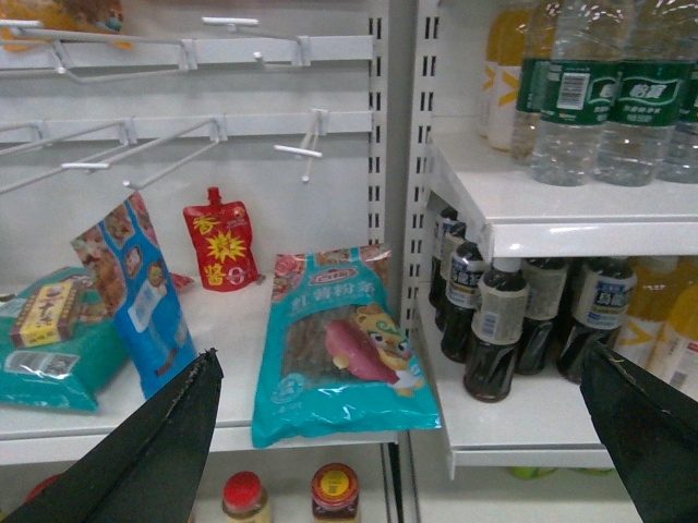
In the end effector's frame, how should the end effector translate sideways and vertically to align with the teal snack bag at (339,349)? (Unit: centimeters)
Left by 2.9 cm / down by 28.2 cm
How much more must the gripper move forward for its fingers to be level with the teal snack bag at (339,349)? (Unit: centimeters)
33.7 cm
